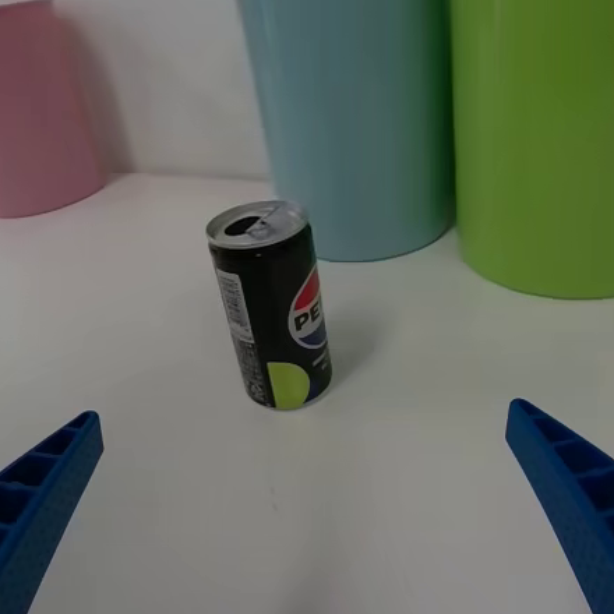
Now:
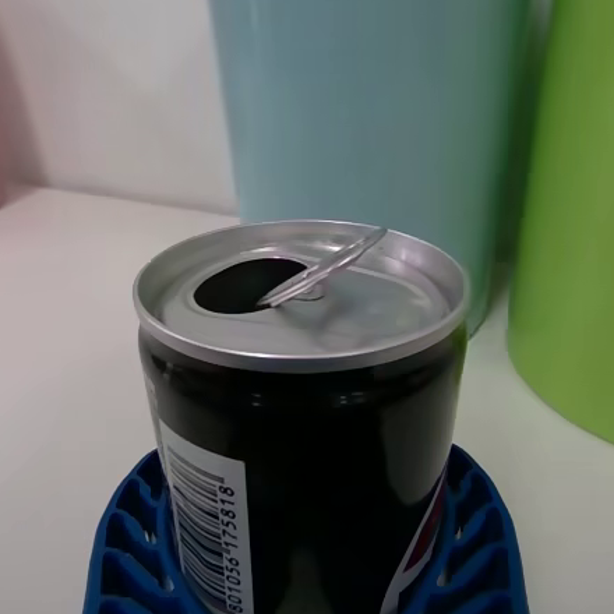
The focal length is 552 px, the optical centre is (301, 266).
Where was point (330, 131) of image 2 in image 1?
[315, 95]
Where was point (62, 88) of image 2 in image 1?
[146, 94]
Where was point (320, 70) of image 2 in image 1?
[306, 56]
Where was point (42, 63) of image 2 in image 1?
[132, 77]
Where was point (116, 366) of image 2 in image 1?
[188, 270]
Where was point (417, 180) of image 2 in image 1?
[374, 124]
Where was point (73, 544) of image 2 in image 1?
[163, 349]
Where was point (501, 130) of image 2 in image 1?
[431, 90]
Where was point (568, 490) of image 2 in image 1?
[475, 316]
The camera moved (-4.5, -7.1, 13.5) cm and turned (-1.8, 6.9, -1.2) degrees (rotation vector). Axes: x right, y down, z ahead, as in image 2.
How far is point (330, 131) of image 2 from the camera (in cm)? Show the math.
Same point in image 1: (315, 95)
Lens distortion: small
Without the rotation = (315, 95) rotated by (1.8, -6.9, 1.2) degrees = (252, 75)
Disparity in x = 252 − 330 = -78 px
Pixels from centre = 252 − 301 = -49 px
Depth = (focal length × move right − pixels from centre × move ahead) / disparity = (552 × (-4.5) − (-49) × 13.5) / (-78) = (-2484 − (-661.5)) / (-78) = -1822.5 / (-78) = 23.4 cm
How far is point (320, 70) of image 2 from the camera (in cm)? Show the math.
Same point in image 1: (306, 56)
Lens distortion: small
Without the rotation = (306, 56) rotated by (1.8, -6.9, 1.2) degrees = (244, 34)
Disparity in x = 244 − 320 = -76 px
Pixels from centre = 244 − 301 = -57 px
Depth = (focal length × move right − pixels from centre × move ahead) / disparity = (552 × (-4.5) − (-57) × 13.5) / (-76) = (-2484 − (-769.5)) / (-76) = -1714.5 / (-76) = 22.6 cm
